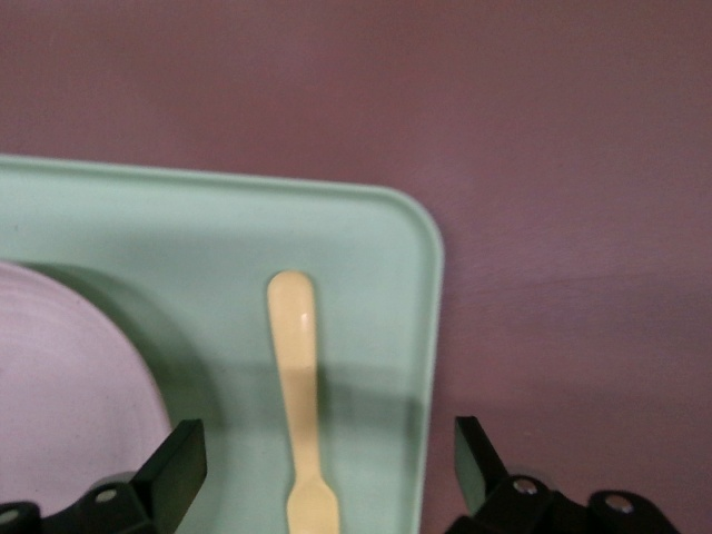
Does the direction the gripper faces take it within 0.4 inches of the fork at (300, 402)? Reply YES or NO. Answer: NO
